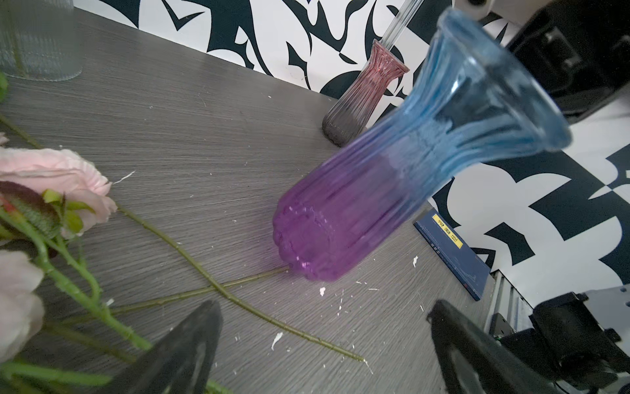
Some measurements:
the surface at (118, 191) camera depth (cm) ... 21
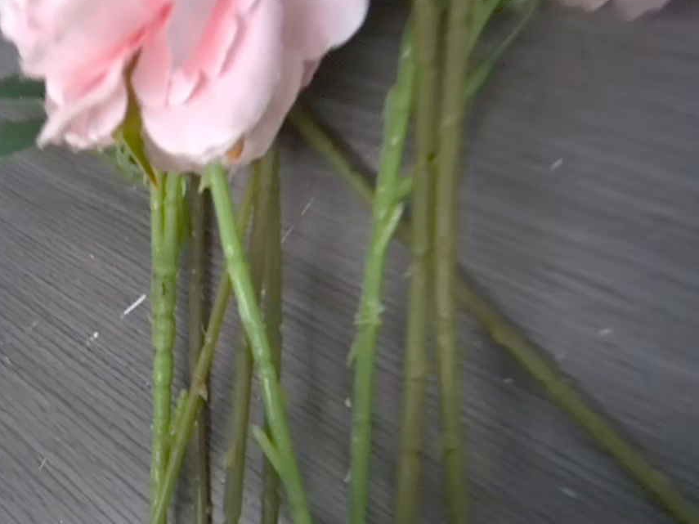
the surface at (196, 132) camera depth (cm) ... 10
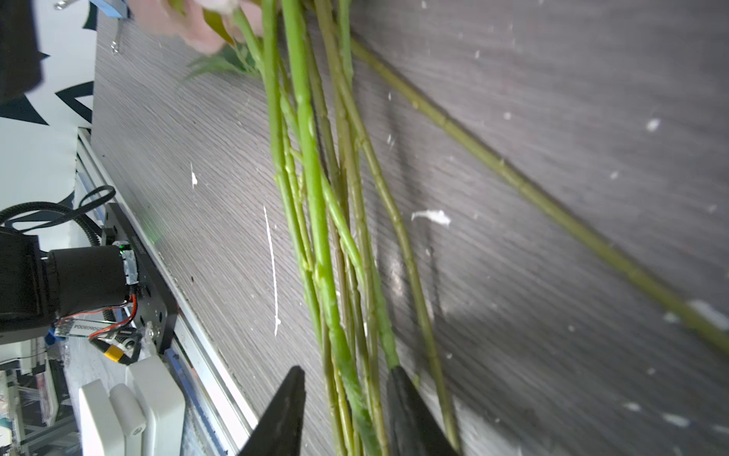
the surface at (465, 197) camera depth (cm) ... 10
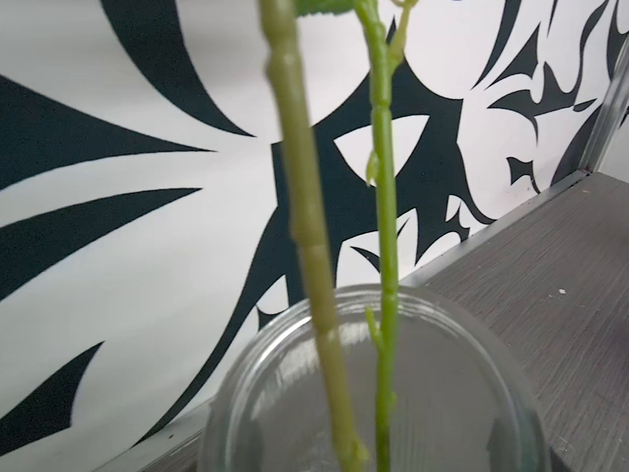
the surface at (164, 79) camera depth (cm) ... 21
